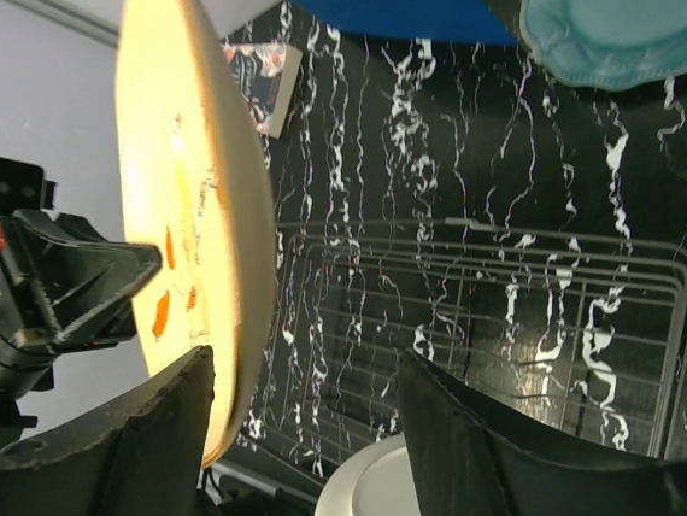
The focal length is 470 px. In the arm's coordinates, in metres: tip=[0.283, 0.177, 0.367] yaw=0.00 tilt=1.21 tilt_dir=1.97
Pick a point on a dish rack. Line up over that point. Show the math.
Dish rack: at (562, 324)
Spot straight below the gripper: (300, 356)
Error right in the image ≈ -0.035 m, after correcting for the viewing angle (in raw pixels, the point is right of the landing spot)
Error up in the image ≈ 0.035 m
Image right, in the arm's axes = (cos(yaw), sin(yaw)) = (cos(0.00), sin(0.00)) = (1.000, 0.000)
Image up, in the arm's axes = (-sin(yaw), cos(yaw)) = (0.000, 1.000)
Move = error right * image right + error up * image up = -0.035 * (1.000, 0.000) + 0.035 * (0.000, 1.000) = (-0.035, 0.035) m
Target = tip + move = (0.283, 0.177) + (-0.035, 0.035) = (0.248, 0.212) m
Distance to move = sqrt((-0.035)^2 + 0.035^2) = 0.049 m
Already lined up (within 0.02 m)? 0.049 >= 0.02, so no
